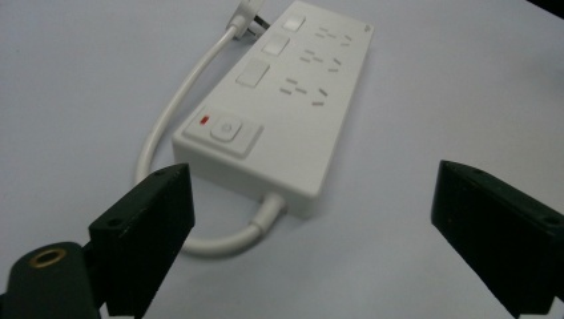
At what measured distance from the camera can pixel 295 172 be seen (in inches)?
6.07

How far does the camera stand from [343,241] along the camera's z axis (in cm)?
16.2

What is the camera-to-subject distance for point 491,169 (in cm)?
21.9

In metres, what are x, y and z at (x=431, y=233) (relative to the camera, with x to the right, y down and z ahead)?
(0.090, 0.045, 0.174)

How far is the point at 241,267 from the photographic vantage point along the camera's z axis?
0.144m

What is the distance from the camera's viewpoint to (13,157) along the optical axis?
0.159m

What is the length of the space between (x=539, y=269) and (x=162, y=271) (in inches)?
3.59

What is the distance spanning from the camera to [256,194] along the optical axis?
16.1 centimetres

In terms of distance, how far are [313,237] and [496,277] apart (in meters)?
0.095

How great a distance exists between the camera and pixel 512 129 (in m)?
0.255

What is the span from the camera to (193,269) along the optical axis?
140 millimetres

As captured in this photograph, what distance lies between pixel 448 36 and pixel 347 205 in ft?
0.975

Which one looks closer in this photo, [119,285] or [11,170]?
[119,285]

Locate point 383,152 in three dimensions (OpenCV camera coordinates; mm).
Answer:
(74, -6, 211)

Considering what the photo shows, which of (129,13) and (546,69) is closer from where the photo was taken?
(129,13)

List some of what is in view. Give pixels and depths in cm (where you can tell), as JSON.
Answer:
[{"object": "strip", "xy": [280, 105], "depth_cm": 18.4}, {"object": "cable", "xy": [160, 130]}]

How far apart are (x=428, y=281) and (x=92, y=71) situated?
0.262 meters

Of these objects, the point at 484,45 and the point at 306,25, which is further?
the point at 484,45
